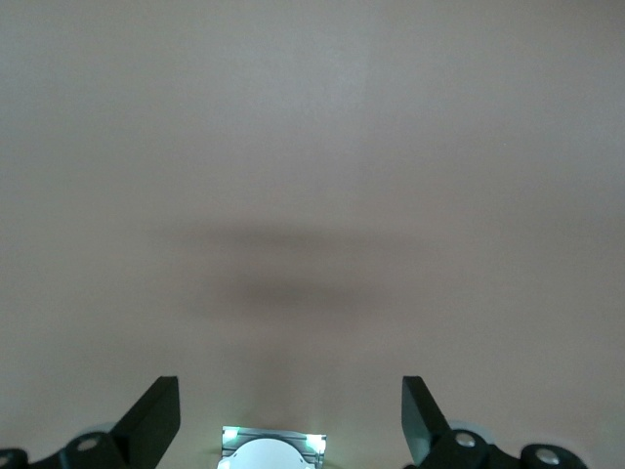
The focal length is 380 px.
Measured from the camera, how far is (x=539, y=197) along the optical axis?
0.60m

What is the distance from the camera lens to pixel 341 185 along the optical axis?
59.1cm

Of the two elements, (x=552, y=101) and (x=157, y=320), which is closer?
(x=552, y=101)

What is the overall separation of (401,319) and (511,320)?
191mm

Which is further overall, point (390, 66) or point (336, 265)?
point (336, 265)

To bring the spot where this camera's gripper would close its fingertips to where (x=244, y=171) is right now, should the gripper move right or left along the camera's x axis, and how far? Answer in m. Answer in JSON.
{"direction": "left", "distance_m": 0.099}

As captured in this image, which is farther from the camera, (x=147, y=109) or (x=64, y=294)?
(x=64, y=294)

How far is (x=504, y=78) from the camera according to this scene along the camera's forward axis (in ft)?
1.82

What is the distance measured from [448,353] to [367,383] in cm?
15.4

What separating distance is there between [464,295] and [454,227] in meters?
0.12

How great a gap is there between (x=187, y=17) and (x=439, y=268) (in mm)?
539

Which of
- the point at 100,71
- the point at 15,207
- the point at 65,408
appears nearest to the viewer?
the point at 100,71

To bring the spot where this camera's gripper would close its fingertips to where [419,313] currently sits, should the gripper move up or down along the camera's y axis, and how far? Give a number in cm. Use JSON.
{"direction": "down", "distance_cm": 6.5}

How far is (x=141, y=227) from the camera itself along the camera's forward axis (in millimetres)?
605

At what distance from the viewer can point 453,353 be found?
2.187 ft

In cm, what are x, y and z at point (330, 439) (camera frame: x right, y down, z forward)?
(2.8, 37.8, 71.0)

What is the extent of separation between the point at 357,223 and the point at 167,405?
1.612 ft

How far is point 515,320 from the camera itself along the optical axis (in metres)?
0.65

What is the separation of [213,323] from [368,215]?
1.053ft

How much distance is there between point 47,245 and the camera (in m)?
0.61

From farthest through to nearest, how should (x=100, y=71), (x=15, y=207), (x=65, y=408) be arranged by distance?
(x=65, y=408)
(x=15, y=207)
(x=100, y=71)

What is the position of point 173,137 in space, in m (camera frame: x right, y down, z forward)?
(-0.215, -0.154, 0.571)

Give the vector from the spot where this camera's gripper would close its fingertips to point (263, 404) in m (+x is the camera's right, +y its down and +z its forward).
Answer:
(-0.085, 0.240, 0.525)

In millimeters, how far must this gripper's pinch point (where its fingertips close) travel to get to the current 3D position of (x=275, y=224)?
453

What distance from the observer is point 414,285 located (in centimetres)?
63.4

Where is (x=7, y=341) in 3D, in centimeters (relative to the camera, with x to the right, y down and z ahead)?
(-53.7, 17.9, 65.4)

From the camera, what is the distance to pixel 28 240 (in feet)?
2.00
